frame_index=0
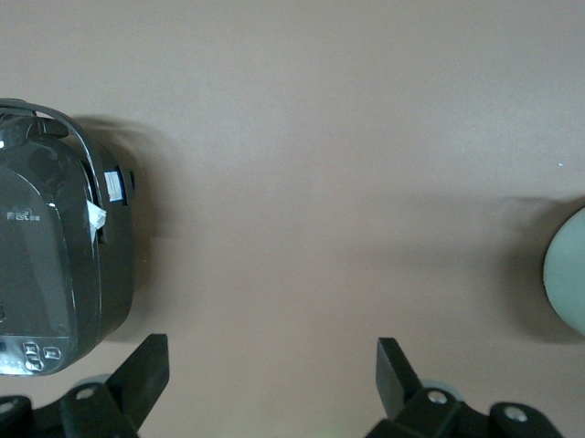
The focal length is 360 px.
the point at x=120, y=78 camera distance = 59.4cm
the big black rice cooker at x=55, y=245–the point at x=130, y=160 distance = 21.8cm
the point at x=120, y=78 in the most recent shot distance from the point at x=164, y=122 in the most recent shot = 10.5cm
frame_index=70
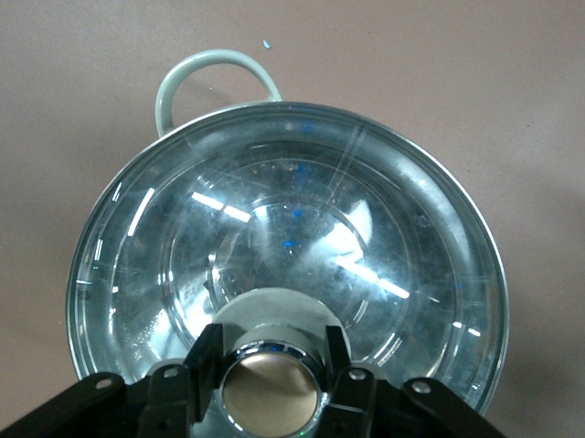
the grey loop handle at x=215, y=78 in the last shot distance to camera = 30.4cm
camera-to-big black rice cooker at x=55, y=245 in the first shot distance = 45.2cm
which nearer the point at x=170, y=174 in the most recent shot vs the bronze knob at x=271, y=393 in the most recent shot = The bronze knob at x=271, y=393 in the most recent shot
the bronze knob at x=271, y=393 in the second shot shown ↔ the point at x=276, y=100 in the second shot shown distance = 14.2cm
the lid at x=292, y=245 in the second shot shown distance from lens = 29.7cm
